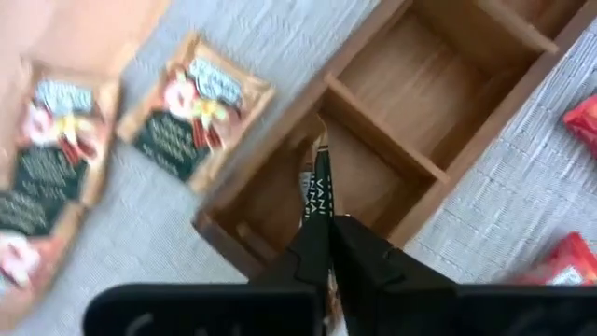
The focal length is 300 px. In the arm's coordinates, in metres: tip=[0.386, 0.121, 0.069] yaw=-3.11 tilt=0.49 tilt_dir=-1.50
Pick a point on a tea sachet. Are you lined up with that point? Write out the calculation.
Tea sachet: pixel (317, 188)
Spot straight below the gripper: (321, 215)
Gap right in the picture ≈ -0.005 m
Gap up in the picture ≈ 0.011 m
Picture right, in the arm's axes = (cos(yaw), sin(yaw)) = (cos(-3.11), sin(-3.11)) = (-1.000, -0.032)
Picture up, in the arm's axes = (-sin(yaw), cos(yaw)) = (0.032, -1.000)
Move = gap right × picture right + gap up × picture up = -0.005 × (-1.000, -0.032) + 0.011 × (0.032, -1.000) = (0.005, -0.011) m
Target = tip + move = (0.386, 0.121) + (0.005, -0.011) = (0.391, 0.110) m
Length of the move = √(0.005² + (-0.011)²) = 0.012 m
Lined up (within 0.02 m)? 0.012 < 0.02, so yes
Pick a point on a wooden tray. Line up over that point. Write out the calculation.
Wooden tray: pixel (424, 168)
Spot straight below the gripper: (321, 215)
Gap right in the picture ≈ 0.045 m
Gap up in the picture ≈ 0.022 m
Picture right, in the arm's axes = (cos(yaw), sin(yaw)) = (cos(-3.11), sin(-3.11)) = (-1.000, -0.032)
Picture up, in the arm's axes = (-sin(yaw), cos(yaw)) = (0.032, -1.000)
Move = gap right × picture right + gap up × picture up = 0.045 × (-1.000, -0.032) + 0.022 × (0.032, -1.000) = (-0.044, -0.023) m
Target = tip + move = (0.386, 0.121) + (-0.044, -0.023) = (0.342, 0.098) m
Length of the move = √((-0.044)² + (-0.023)²) = 0.050 m
Lined up to begin with (within 0.02 m)? 0.050 ≥ 0.02, so no
